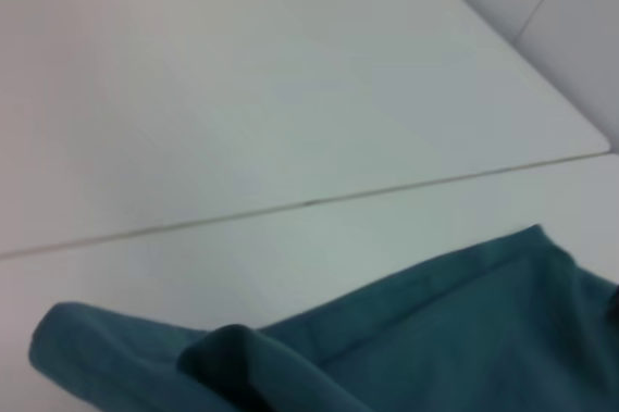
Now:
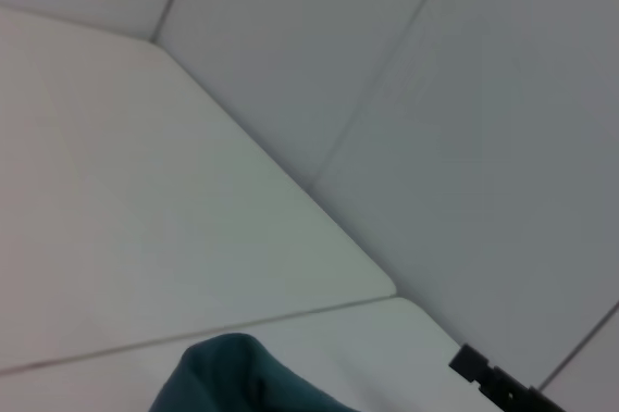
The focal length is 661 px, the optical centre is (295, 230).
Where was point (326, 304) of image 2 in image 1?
[540, 159]
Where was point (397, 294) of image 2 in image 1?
[611, 150]
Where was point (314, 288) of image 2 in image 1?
[527, 143]
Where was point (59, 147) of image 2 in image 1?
[284, 12]
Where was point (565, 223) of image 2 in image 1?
out of view
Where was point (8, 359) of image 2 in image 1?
[283, 196]
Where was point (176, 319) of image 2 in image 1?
[407, 168]
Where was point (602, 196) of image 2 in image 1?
out of view
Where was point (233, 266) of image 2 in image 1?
[449, 122]
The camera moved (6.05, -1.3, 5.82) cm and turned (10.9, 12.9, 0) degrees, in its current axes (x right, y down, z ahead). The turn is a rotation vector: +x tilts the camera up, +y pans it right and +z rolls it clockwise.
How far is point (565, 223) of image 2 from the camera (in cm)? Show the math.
Same point in image 1: out of view, so can't triangulate
Estimated depth ~ 70.2 cm
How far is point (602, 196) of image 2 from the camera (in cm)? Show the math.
Same point in image 1: out of view, so can't triangulate
Estimated depth ~ 67.8 cm
